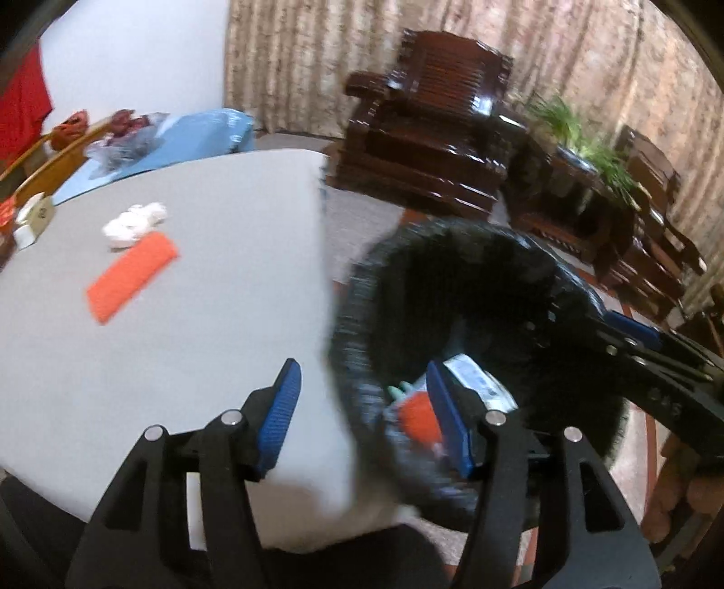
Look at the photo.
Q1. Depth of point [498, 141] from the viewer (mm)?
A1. Approximately 1001 mm.

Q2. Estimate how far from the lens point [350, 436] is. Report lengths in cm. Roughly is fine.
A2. Approximately 18 cm.

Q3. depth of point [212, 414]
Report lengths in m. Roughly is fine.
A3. Approximately 0.17 m.

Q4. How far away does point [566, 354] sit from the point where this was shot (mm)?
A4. Approximately 302 mm.

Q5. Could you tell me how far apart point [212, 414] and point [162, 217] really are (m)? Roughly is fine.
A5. Approximately 0.30 m.

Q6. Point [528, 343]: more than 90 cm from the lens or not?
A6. No.

